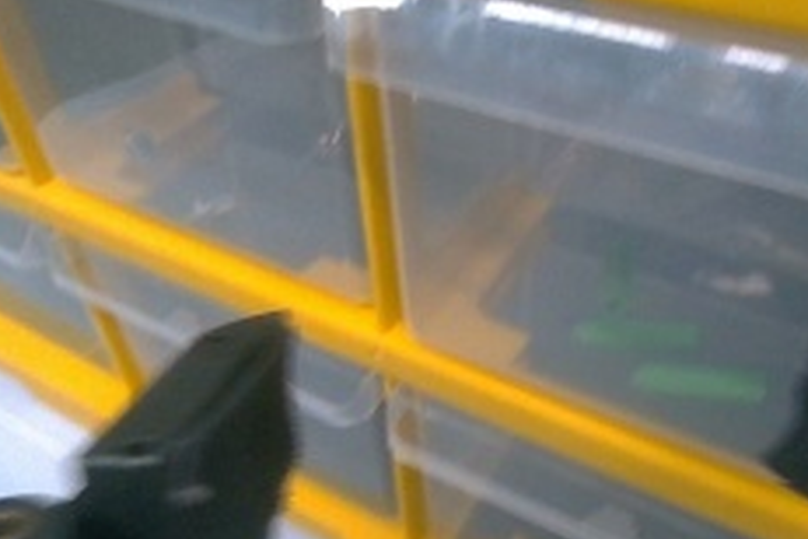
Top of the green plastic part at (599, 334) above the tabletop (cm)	14.8
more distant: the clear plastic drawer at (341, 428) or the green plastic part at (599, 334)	clear plastic drawer
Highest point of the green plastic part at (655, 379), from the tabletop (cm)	14.2
